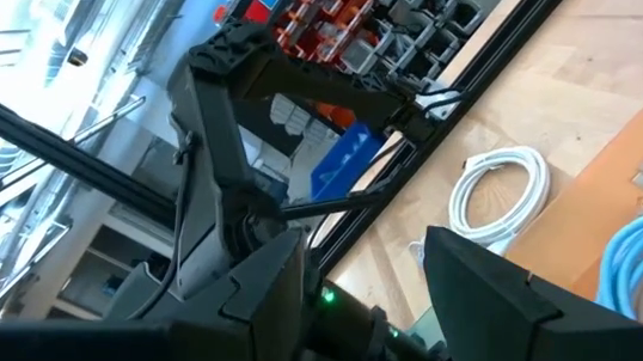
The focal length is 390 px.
Q1. At what distance from the camera does the spot at (69,128) appear (feet)?
A1. 13.4

Q2. Is the spot at (233,291) at a shallower depth than the spot at (122,150)?
A2. yes

Q3. Which is closer to the camera if you compare the spot at (460,0) and the spot at (117,195)?
A3. spot at (117,195)

Q4. Work out how far the spot at (355,207) is from the camera's viewpoint. Give it in feet.
A4. 2.2

Q5. What's the z-distance of the spot at (84,267) from the camera (feet)?
A5. 14.9

